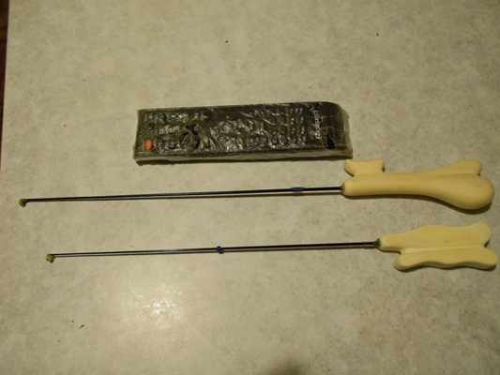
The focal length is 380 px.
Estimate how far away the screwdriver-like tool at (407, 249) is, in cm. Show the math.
Edges: (47, 254), (496, 254)
Real size parallel to the image plane ≈ 38.7 cm
Size in the image = 496 - 47 = 449 px
Distance = focal length · real size / size in the image = 380 · 38.7 / 449 = 32.8 cm
